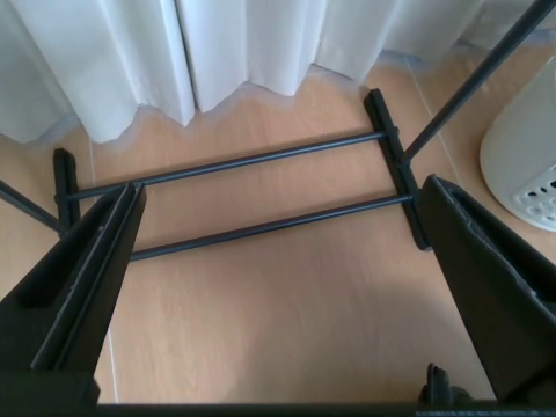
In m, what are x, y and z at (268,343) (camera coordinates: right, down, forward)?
(-0.021, 0.266, 0.752)

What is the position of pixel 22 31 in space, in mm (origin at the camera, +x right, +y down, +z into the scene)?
(-421, -292, 594)

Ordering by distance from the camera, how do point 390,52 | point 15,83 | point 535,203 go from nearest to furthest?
point 15,83, point 535,203, point 390,52

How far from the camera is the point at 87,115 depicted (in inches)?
29.16

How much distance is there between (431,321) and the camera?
795mm

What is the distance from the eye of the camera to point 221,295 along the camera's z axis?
0.778 meters

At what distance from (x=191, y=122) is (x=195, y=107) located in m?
0.037

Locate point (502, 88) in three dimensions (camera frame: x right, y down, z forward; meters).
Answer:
(0.578, -0.312, 1.020)

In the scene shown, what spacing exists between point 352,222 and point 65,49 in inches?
25.45

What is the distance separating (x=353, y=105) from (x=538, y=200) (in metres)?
0.445

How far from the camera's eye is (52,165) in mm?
845

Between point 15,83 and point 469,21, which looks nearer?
point 15,83

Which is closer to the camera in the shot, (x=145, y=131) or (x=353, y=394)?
(x=353, y=394)

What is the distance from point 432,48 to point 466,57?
15.0 centimetres

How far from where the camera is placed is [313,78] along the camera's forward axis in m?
0.981

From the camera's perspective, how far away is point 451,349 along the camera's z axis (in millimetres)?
778

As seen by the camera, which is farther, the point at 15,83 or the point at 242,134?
the point at 242,134

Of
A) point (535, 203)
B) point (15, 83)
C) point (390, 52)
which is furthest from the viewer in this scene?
point (390, 52)

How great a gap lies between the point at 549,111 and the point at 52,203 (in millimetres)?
987

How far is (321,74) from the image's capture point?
983 mm

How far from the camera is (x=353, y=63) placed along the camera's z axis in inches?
35.59

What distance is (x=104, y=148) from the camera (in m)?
0.868

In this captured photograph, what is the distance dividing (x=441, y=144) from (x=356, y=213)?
288mm
